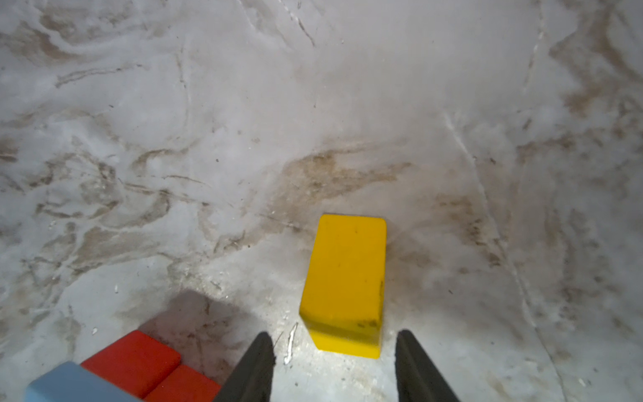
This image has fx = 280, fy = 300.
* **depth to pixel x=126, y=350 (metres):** 0.140
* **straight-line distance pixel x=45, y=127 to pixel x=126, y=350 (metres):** 0.119
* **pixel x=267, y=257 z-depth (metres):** 0.135
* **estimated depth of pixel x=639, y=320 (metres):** 0.102
